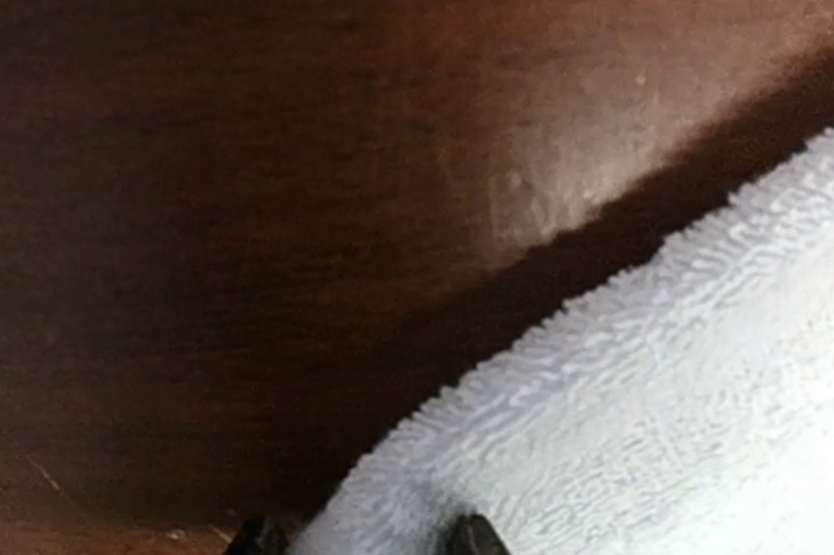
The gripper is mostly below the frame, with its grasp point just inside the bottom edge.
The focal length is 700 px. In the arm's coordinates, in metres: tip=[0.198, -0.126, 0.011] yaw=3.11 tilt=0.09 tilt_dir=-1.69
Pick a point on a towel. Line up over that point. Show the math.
Towel: at (733, 463)
Going straight down, the gripper lands at: (365, 549)
Error right in the image: about 0.057 m
Error up in the image: about 0.012 m
Image right, in the arm's axes = (cos(yaw), sin(yaw)) = (cos(3.11), sin(3.11)) = (-1.000, 0.032)
Image up, in the arm's axes = (-sin(yaw), cos(yaw)) = (-0.032, -1.000)
Move = error right * image right + error up * image up = 0.057 * (-1.000, 0.032) + 0.012 * (-0.032, -1.000) = (-0.057, -0.010) m
New position = tip + move = (0.198, -0.126) + (-0.057, -0.010) = (0.141, -0.136) m
Distance to move = sqrt((-0.057)^2 + (-0.010)^2) = 0.058 m
Lined up before the move (within 0.02 m)? 0.058 >= 0.02, so no
